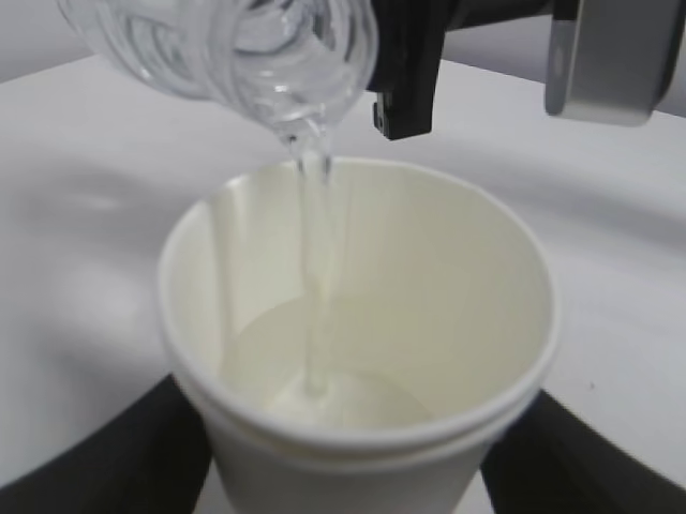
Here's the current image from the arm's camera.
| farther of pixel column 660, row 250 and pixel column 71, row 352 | Pixel column 660, row 250 |
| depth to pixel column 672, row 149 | 0.458 metres |
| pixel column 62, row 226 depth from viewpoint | 0.263 metres |
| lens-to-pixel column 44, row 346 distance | 0.200 metres |
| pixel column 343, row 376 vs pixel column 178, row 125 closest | Pixel column 343, row 376 |
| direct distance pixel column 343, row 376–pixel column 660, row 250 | 0.244 metres |
